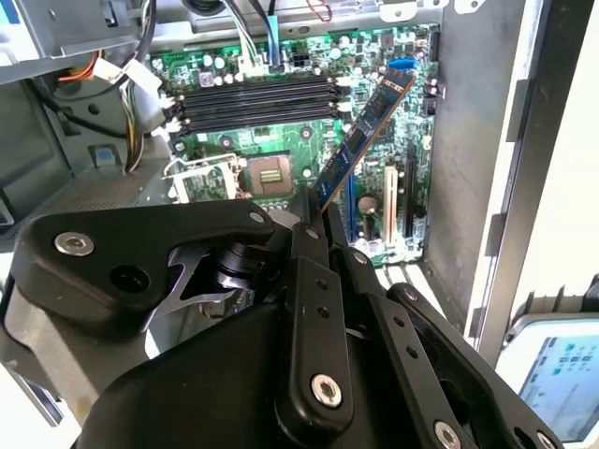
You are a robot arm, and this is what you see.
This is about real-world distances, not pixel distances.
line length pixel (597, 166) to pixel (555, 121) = 27.2 centimetres
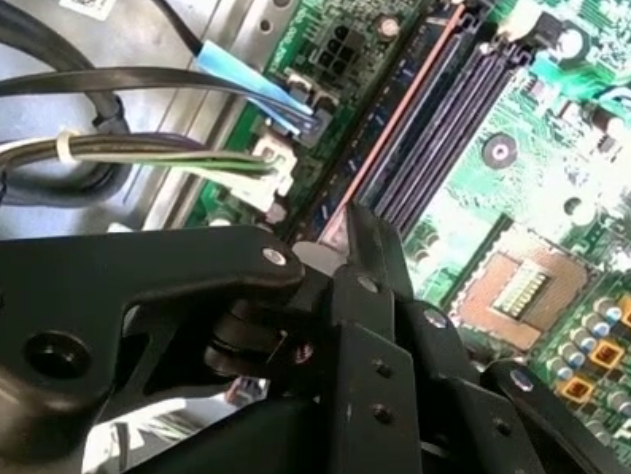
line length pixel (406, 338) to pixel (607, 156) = 13.3 centimetres
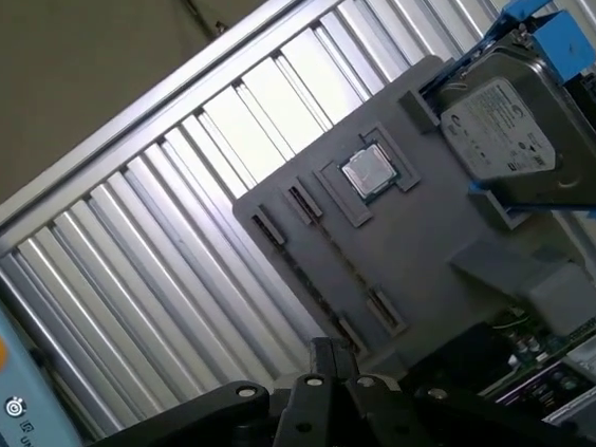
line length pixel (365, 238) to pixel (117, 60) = 84.3 centimetres
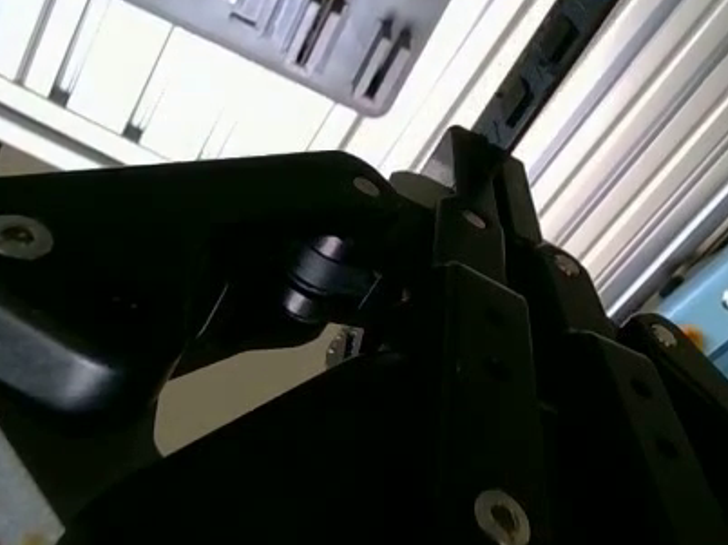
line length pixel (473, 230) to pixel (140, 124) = 30.5 centimetres
